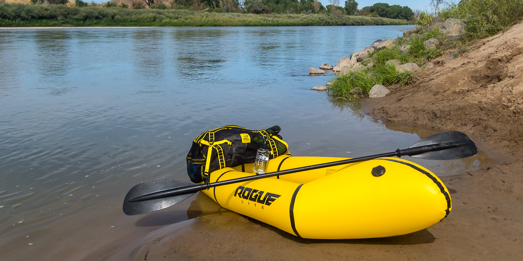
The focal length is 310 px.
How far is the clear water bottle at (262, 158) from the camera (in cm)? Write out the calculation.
Edge pixels: (264, 143), (258, 174)
Actual size ~ 33.0 cm
Size in pixels = sqrt((264 - 258)**2 + (174 - 143)**2) = 32 px
Depth = focal length * actual size / size in pixels = 310 * 33.0 / 32 = 319.7 cm
